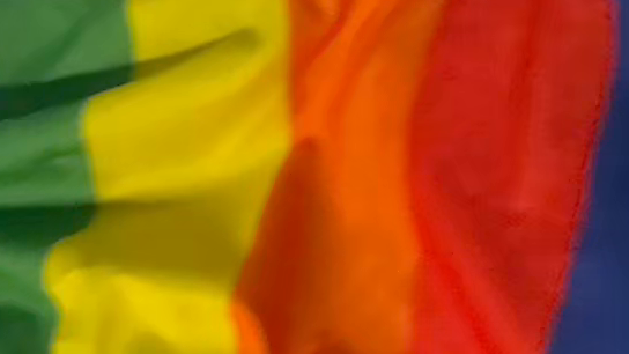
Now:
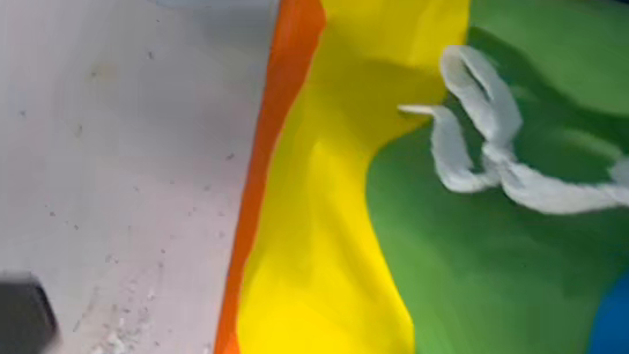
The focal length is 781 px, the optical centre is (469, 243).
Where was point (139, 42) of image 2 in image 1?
hidden
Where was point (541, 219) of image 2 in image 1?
moved
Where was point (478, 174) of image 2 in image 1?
moved
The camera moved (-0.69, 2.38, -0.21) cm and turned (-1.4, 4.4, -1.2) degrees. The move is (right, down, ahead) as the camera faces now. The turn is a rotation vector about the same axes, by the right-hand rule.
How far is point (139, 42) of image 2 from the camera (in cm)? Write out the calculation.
Match in image 1: hidden, so can't triangulate
Estimated depth ≈ 35.8 cm
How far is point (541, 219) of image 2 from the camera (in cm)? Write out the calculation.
Match in image 1: it moved, so can't triangulate
Estimated depth ≈ 16.9 cm
